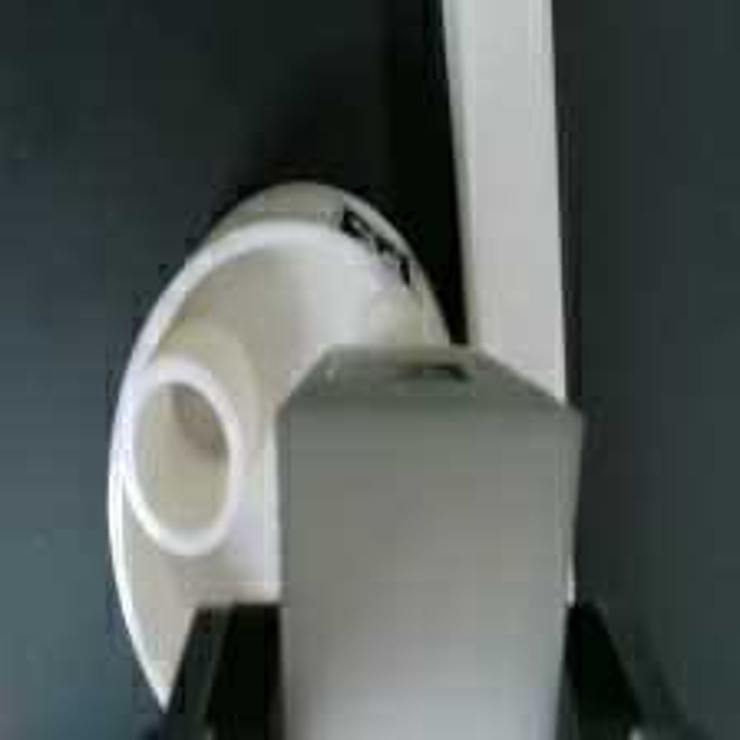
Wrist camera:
- Next, the distance between the spot at pixel <675, 150> and the spot at pixel <434, 305>. Answer in centimetres. Tell me briefly.
- roughly 7.4 centimetres
- In this photo, does the spot at pixel <236, 246> lie less than 20 centimetres from the point the shot was taken from?
- Yes
- Camera-to-spot at pixel <675, 150> range in centimetres? Answer in a sentence.
- It's about 14.9 centimetres away.
- For the log: distance between the spot at pixel <120, 450> and the spot at pixel <398, 573> in centimetres? Tell me briefly.
- Roughly 9.2 centimetres in a straight line.
- I want to know how far the spot at pixel <120, 450> is from the camera. Answer in centimetres. Tell me briefly.
- Looks like 13.5 centimetres.
- Which of the two, the spot at pixel <104, 427> or the spot at pixel <530, 345>, is further from the camera? Answer in a sentence.
- The farther one is the spot at pixel <104, 427>.
- What is the depth value of the spot at pixel <434, 305> in centimetres? Tell me briefly.
- About 14.3 centimetres from the camera.
